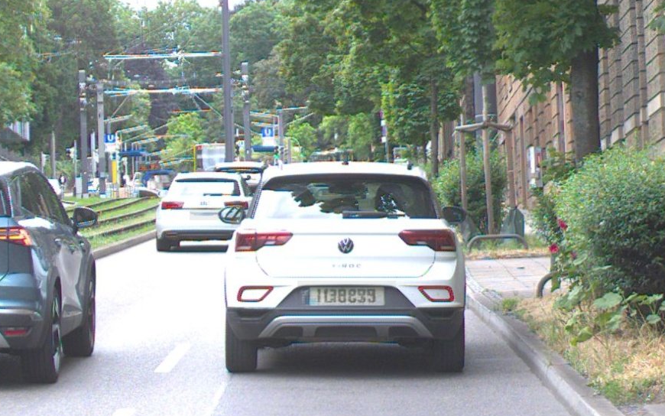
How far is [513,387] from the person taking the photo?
60.7 feet

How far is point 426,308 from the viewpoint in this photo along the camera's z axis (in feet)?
59.4

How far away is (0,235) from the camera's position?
17102 mm

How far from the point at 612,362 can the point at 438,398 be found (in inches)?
47.9

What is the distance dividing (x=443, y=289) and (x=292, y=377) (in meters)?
1.76

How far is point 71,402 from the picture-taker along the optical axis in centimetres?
1738

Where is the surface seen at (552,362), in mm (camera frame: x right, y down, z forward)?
(1652, 1153, 19666)

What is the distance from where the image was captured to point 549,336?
21.3 meters

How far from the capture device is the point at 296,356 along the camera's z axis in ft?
61.9

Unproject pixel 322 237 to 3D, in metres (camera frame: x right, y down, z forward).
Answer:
(-0.06, 0.20, 18.21)

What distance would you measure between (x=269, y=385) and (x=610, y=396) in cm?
371

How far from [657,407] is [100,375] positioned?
19.1 feet

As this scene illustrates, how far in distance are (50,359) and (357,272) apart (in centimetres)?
223

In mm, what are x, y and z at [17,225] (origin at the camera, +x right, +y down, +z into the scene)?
(-2058, 117, 17137)

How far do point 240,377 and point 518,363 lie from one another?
2.35 metres

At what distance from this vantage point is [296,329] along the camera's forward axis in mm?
18089

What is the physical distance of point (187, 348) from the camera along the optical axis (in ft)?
73.2

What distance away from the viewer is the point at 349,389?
59.6 ft
